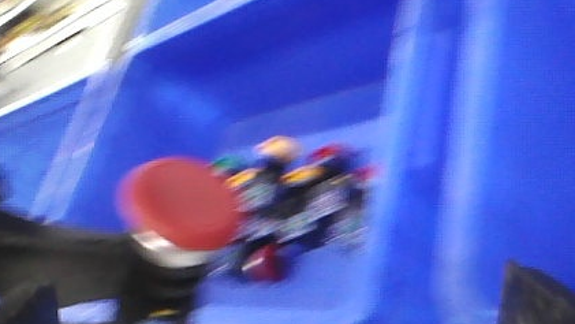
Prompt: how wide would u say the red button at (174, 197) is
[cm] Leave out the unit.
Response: 3.6

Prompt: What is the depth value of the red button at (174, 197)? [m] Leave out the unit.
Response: 0.199

